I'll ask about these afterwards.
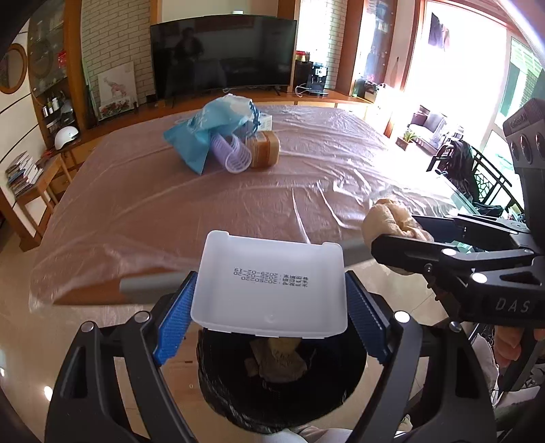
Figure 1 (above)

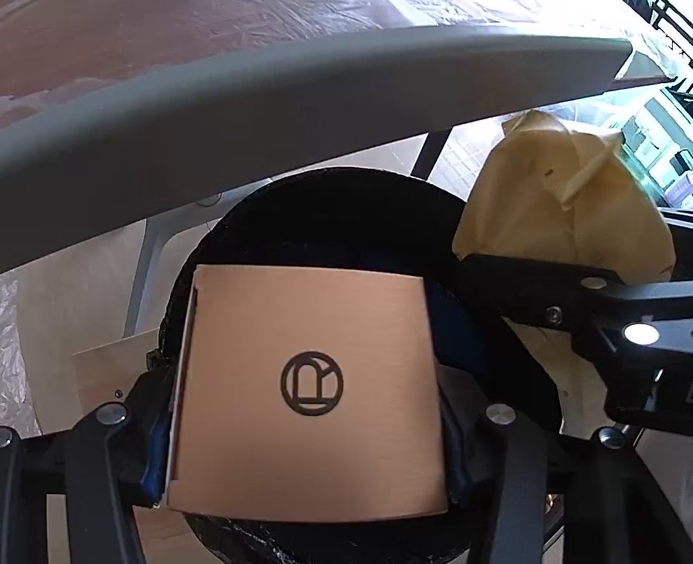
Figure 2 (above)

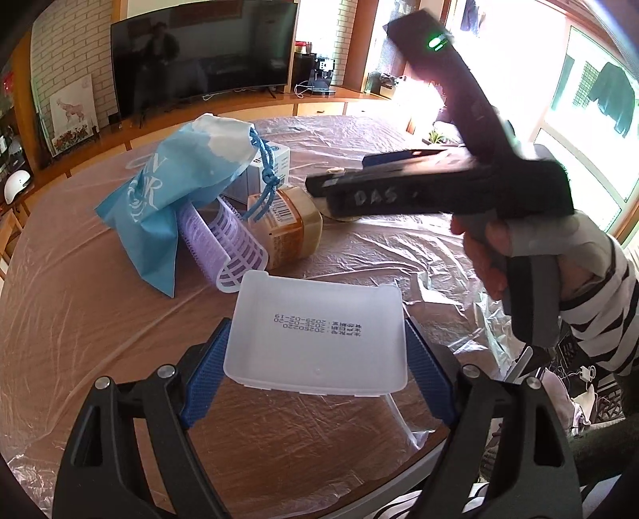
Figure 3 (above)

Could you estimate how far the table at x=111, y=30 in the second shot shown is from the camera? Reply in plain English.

About 10.1 cm.

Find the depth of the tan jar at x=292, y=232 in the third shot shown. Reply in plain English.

I'd say 14.5 cm.

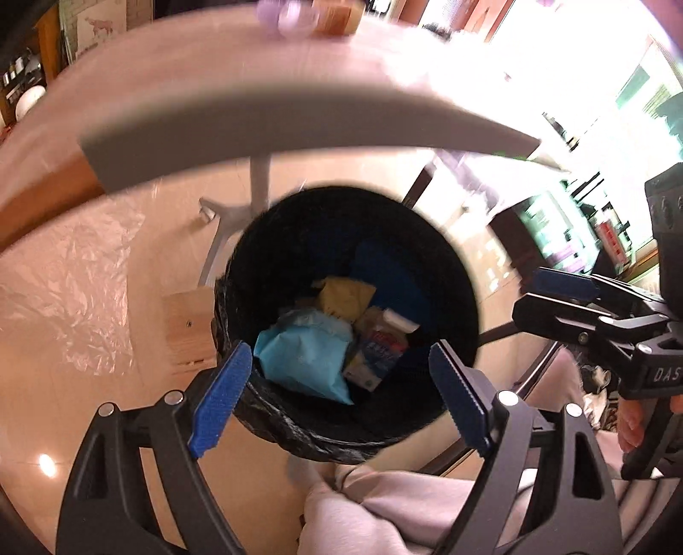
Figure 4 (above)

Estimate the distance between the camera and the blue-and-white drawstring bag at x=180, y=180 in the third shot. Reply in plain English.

Around 12.6 cm.

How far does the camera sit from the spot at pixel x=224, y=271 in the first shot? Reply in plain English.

I'd say 10.1 cm.

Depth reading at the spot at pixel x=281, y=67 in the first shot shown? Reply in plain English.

The camera is 148.9 cm from the spot at pixel x=281, y=67 in the first shot shown.

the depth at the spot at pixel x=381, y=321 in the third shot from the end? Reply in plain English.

Estimated at 9.1 cm.

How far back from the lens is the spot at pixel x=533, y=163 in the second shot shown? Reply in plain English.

Looks like 10.4 cm.

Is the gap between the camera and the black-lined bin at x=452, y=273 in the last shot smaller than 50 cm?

yes

